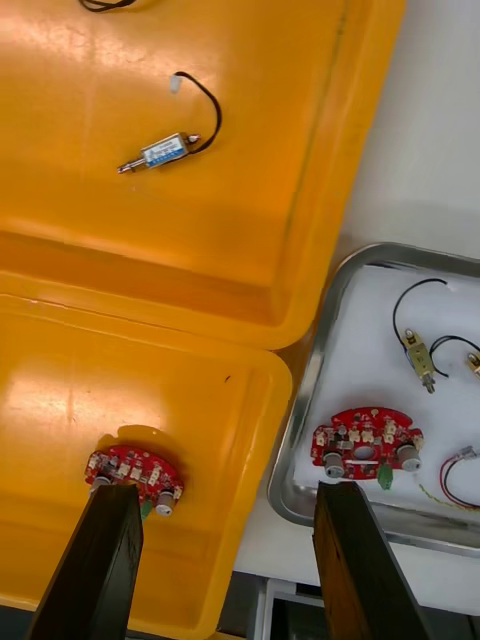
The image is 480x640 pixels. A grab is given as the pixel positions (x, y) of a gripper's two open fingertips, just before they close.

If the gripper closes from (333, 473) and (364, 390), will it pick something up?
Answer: Yes

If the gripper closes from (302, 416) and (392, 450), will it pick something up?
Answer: No

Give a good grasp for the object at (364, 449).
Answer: [[368, 483], [417, 407]]

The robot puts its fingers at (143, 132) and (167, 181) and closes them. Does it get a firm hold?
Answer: Yes

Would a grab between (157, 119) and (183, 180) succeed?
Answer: Yes

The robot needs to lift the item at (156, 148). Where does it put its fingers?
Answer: [[141, 132], [161, 183]]

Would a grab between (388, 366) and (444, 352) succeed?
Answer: Yes

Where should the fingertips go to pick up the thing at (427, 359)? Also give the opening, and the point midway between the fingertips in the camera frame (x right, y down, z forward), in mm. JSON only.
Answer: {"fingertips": [[396, 370], [440, 351]], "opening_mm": 36, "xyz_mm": [150, 41, 312]}

